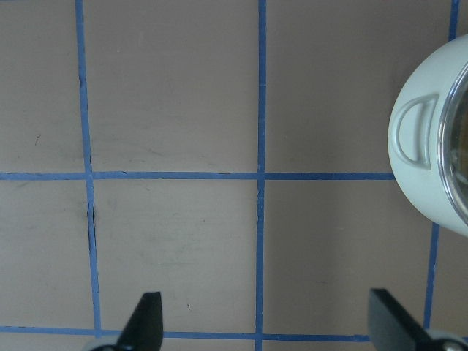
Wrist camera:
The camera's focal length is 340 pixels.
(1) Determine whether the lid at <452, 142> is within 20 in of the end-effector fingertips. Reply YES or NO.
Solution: YES
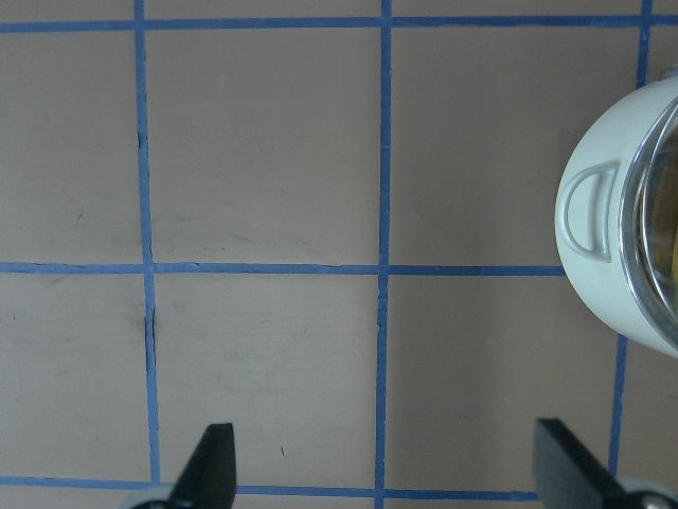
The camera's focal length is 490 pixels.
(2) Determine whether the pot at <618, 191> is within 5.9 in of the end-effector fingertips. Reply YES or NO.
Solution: NO
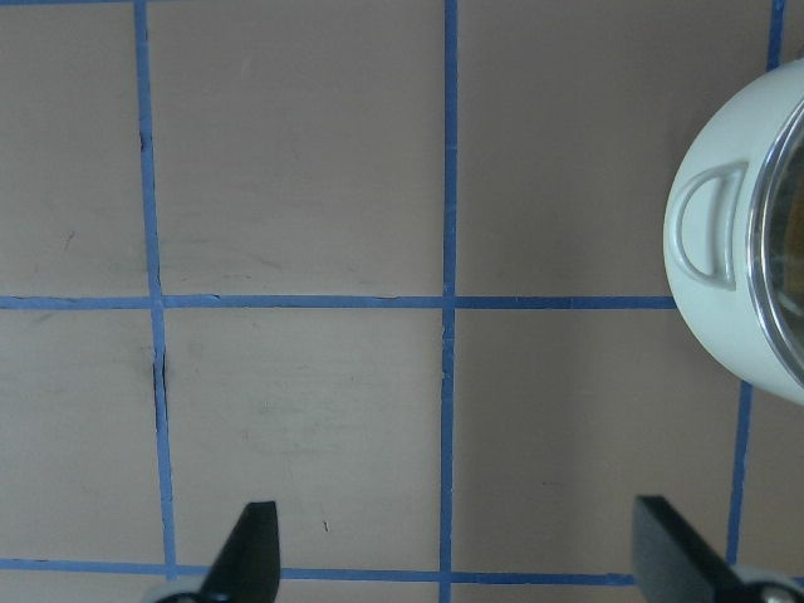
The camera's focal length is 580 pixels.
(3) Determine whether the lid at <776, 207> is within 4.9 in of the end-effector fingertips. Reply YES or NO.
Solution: NO
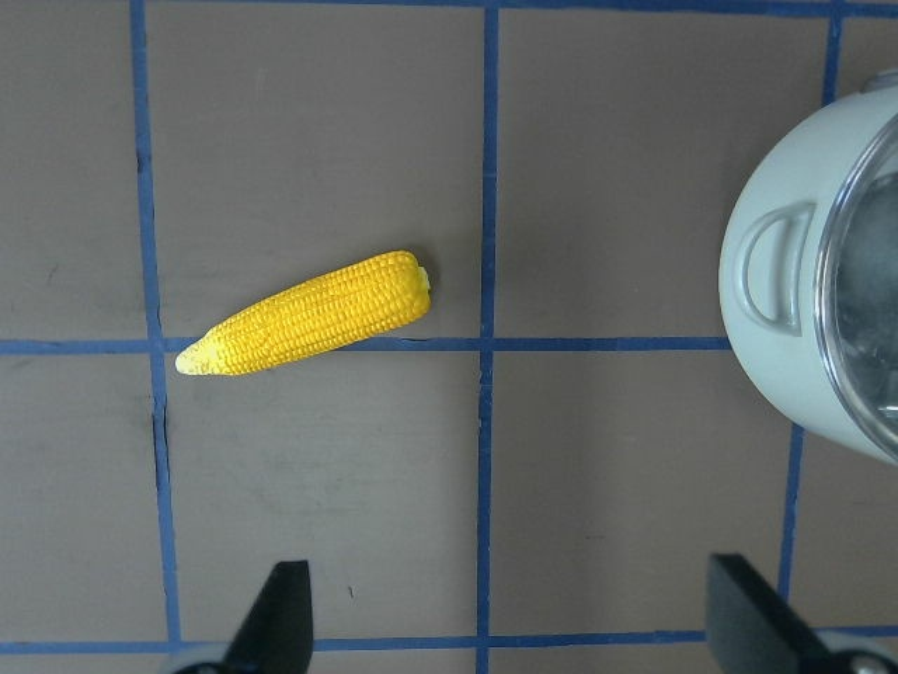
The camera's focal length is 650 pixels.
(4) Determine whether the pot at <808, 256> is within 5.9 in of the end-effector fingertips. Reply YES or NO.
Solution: NO
